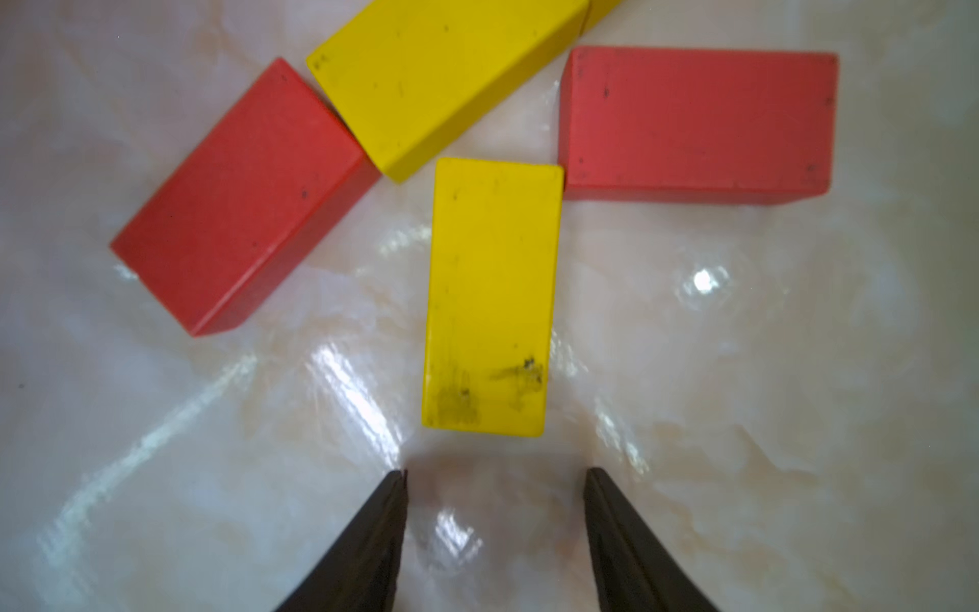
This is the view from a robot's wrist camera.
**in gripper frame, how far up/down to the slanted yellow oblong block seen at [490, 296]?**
up 2.0 in

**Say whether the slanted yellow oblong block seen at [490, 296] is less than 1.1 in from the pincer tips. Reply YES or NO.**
NO

